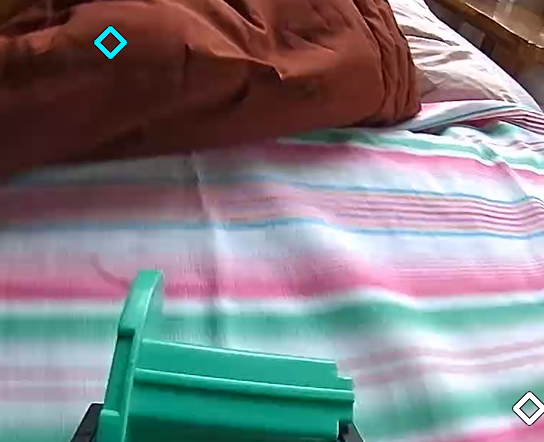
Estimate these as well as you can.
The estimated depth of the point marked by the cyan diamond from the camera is 7.6 inches.
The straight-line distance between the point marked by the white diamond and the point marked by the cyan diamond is 10.2 inches.
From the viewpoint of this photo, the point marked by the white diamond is 6.7 inches away.
